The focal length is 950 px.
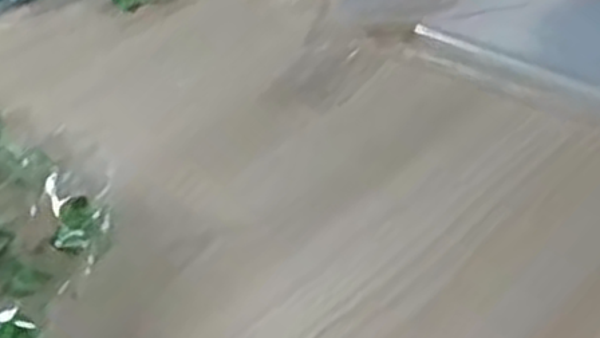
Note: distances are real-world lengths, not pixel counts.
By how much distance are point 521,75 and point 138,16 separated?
0.353 meters

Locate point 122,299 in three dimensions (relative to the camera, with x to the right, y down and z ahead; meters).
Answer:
(-0.107, 0.080, 0.589)

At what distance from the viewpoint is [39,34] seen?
862 millimetres

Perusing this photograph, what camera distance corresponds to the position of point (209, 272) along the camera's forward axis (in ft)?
1.991

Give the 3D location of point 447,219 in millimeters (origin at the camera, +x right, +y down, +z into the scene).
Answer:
(98, 33, 628)

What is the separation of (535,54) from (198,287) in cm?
29.2

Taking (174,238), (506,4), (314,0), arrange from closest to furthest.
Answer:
1. (174,238)
2. (506,4)
3. (314,0)

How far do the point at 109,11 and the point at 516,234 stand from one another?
17.41 inches

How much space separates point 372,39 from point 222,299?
0.271 metres

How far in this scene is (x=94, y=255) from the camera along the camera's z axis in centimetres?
61.2

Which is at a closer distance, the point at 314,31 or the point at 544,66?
the point at 544,66

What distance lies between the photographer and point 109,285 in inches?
23.69

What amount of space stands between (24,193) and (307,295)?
0.686 ft

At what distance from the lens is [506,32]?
70.2cm

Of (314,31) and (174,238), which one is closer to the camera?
(174,238)

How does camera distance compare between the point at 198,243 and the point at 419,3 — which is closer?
the point at 198,243

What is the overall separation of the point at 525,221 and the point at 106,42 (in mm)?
426

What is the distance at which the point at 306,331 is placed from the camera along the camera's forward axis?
22.19 inches

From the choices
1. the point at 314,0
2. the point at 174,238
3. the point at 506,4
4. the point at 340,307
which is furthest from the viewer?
the point at 314,0

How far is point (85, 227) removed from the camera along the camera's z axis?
0.606 metres

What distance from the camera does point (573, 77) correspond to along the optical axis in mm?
658

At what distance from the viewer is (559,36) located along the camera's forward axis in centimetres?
68.5

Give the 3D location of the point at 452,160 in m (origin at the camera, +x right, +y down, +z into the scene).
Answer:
(0.107, -0.006, 0.668)
